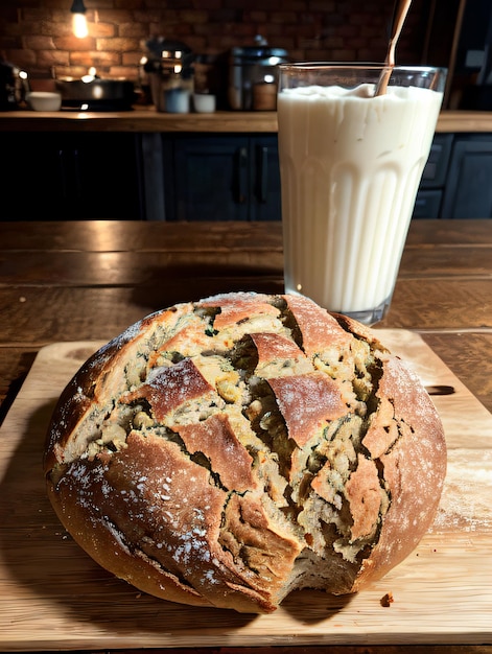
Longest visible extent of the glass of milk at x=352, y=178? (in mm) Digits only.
154

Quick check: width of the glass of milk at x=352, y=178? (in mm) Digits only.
85

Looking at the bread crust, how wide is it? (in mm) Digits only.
204

